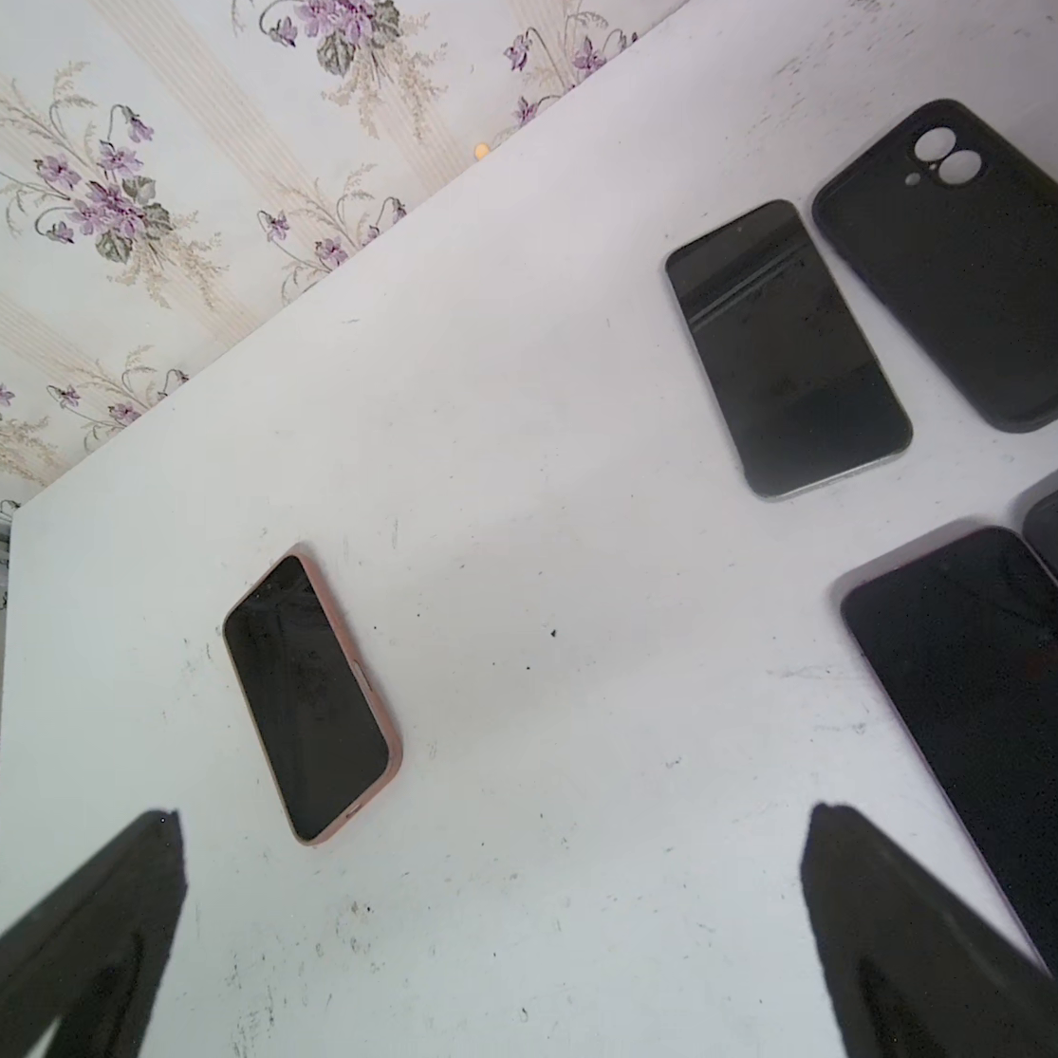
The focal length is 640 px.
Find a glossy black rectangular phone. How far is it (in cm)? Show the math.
Position in the image: (323, 728)
Edges: (254, 587), (356, 808)
Size in the image = √((356 - 254)² + (808 - 587)²) = 243 px
Actual size ≈ 14.6 cm
Distance from the camera = focal length × actual size / size in the image = 640 × 14.6 / 243 = 38.5 cm
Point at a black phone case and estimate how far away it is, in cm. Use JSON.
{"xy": [1025, 305], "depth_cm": 27.7}
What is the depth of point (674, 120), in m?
0.404
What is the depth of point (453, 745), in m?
0.330
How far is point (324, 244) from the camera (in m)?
0.517
